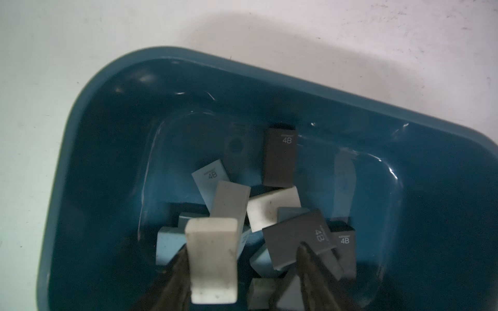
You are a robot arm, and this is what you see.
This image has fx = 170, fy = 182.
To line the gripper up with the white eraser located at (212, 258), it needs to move 0.015 m to the left.
